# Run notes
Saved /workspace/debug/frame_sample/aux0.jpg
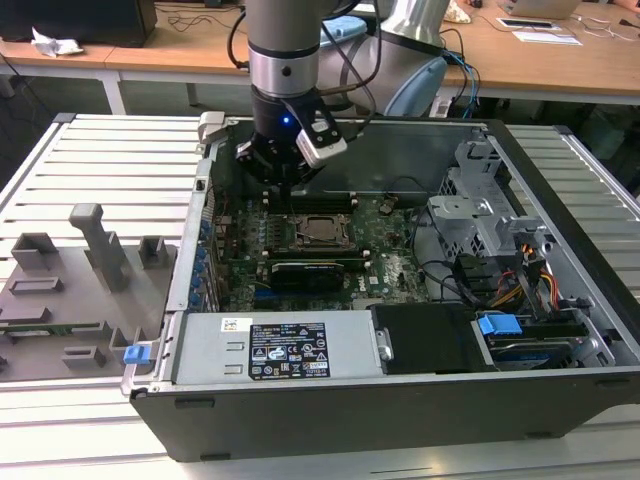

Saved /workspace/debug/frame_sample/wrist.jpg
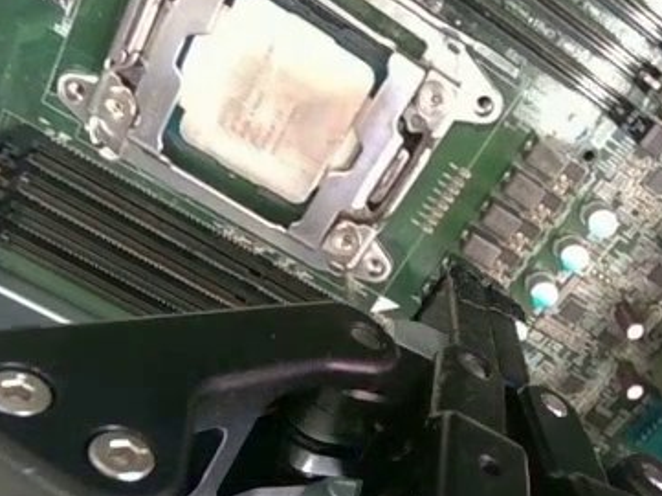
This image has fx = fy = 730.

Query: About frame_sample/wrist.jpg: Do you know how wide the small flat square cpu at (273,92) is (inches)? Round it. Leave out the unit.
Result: 2
